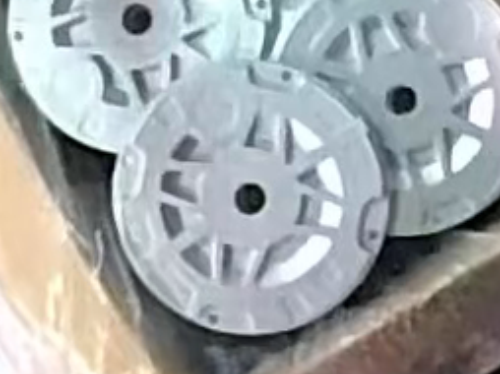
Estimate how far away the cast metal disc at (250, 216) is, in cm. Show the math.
Edge pixels: (111, 199), (389, 199)
Real size ≈ 14.5 cm
Size in the image = 389 − 111 = 278 px
Focal length ≈ 1240 px
Distance from the camera = focal length × real size ÷ size in the image = 1240 × 14.5 ÷ 278 = 64.7 cm
